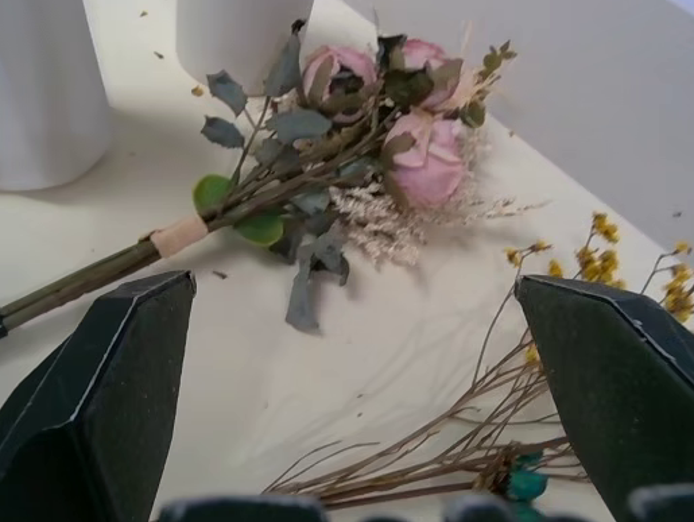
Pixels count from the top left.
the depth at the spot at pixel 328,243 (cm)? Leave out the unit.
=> 27.3
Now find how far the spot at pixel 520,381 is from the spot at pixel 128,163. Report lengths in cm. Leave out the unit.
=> 22.3
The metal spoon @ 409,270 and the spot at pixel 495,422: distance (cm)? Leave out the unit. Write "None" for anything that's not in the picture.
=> None
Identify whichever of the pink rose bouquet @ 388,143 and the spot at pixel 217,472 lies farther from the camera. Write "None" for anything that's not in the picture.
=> pink rose bouquet @ 388,143
